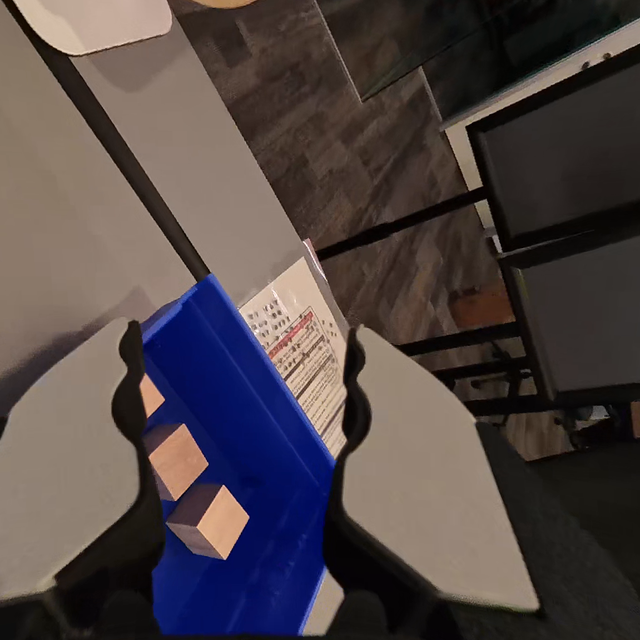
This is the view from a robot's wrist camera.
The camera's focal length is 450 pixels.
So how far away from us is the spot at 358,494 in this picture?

Approx. 7.4cm

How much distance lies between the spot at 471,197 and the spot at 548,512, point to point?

Approx. 95.9cm

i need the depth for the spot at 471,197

Approx. 96.6cm

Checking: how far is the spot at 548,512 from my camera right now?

Approx. 7.7cm

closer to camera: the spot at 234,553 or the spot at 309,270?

The spot at 234,553

